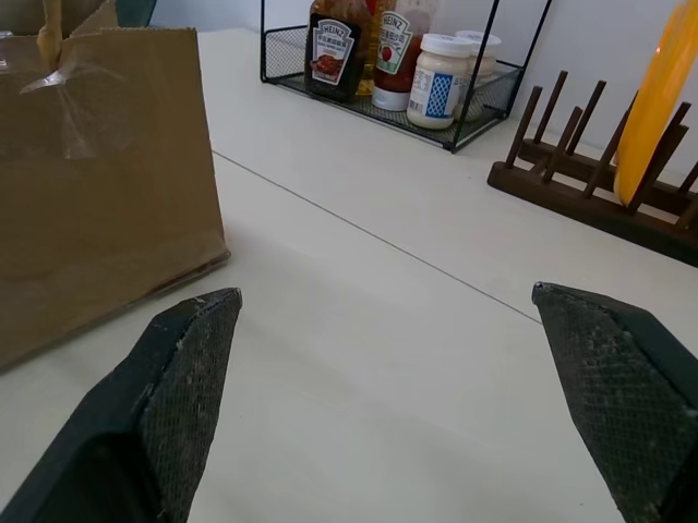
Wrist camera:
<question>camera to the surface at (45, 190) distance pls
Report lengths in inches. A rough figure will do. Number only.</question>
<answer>7</answer>
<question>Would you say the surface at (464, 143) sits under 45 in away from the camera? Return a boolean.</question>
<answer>true</answer>
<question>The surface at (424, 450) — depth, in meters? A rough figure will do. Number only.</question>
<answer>0.19</answer>
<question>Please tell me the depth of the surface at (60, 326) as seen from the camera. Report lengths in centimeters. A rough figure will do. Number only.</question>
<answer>21</answer>
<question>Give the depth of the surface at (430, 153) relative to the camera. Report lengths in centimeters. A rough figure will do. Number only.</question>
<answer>47</answer>
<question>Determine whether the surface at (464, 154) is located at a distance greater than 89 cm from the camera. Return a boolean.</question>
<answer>false</answer>
